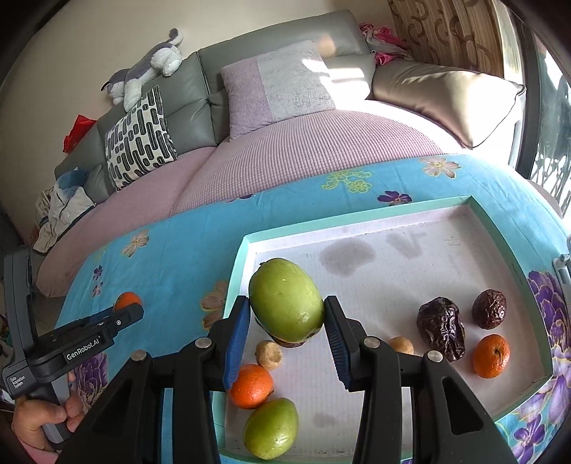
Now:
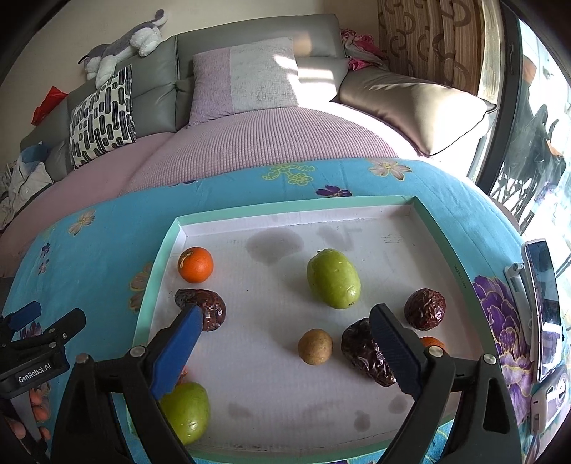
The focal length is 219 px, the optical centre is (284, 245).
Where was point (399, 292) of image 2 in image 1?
[466, 294]
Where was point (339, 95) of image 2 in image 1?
[373, 92]
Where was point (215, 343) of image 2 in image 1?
[301, 357]
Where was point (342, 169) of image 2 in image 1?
[397, 171]
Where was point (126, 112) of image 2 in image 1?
[162, 132]
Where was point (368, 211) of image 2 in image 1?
[430, 215]
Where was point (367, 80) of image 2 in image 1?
[397, 74]
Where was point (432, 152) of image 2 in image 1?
[475, 144]
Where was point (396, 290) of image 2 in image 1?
[463, 292]
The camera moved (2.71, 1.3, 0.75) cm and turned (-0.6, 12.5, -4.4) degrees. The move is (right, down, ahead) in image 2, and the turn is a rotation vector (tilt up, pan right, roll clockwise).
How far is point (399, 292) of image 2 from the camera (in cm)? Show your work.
Same point in image 1: (466, 294)
Lens distortion: too large to triangulate
Depth ~ 18.1 cm
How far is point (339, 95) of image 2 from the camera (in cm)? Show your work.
Same point in image 1: (373, 92)
Lens distortion: too large to triangulate
Depth ~ 74.1 cm
